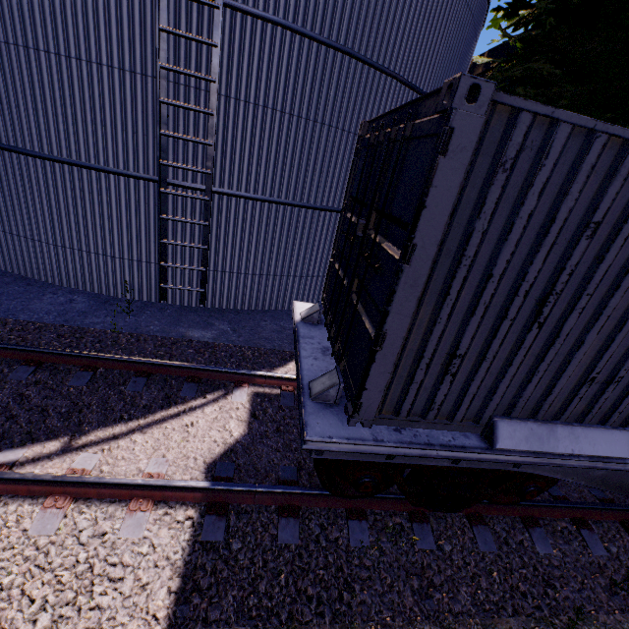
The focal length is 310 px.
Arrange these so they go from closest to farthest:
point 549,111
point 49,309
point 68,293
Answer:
point 549,111
point 49,309
point 68,293

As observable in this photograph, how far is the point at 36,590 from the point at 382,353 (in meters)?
3.47

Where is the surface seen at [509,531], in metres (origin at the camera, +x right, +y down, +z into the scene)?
(2.40, 2.66, 3.86)

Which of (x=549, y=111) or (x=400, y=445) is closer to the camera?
(x=549, y=111)

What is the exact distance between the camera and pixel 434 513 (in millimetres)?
3854

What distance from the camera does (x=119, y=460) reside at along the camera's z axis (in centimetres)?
367

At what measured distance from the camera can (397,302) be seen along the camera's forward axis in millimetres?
2344

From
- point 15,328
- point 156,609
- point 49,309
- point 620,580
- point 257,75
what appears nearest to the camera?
point 156,609

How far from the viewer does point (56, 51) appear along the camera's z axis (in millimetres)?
5547

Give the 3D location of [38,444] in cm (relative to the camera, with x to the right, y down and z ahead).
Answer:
(-320, 151, 366)

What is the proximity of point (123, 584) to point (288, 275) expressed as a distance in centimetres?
656

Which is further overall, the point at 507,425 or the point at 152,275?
the point at 152,275

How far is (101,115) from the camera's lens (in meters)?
5.93

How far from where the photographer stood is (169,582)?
9.27ft

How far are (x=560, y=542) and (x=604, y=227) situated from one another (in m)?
3.90

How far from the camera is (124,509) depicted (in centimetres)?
320

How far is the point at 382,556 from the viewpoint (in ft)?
11.0

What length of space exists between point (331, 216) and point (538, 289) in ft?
20.3

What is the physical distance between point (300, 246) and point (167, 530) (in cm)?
634

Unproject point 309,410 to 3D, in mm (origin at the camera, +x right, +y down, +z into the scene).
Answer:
(-50, 895, 2938)

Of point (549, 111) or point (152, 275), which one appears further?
point (152, 275)

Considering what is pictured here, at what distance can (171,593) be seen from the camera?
2.77 metres

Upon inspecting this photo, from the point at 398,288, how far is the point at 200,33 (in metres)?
6.37
